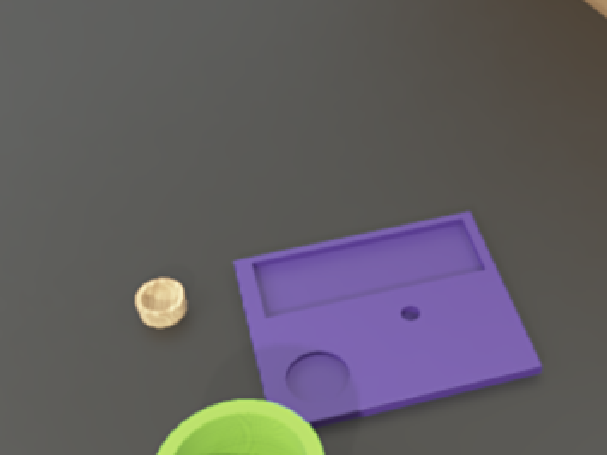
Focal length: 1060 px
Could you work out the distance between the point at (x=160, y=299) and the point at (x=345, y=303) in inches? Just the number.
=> 5.0
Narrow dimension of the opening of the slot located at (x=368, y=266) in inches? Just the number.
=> 2.0
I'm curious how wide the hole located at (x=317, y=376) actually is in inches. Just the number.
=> 1.6
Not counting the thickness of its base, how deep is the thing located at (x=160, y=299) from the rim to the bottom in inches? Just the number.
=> 0.4
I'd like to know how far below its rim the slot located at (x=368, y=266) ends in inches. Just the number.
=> 0.2
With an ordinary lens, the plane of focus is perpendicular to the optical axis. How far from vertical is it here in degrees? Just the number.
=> 45
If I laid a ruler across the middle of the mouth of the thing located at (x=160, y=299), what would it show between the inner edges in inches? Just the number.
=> 1.0
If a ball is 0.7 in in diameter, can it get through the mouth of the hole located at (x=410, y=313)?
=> no
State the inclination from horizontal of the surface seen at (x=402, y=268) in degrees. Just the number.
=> 0
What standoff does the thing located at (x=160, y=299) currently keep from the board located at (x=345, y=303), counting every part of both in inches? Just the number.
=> 1.5
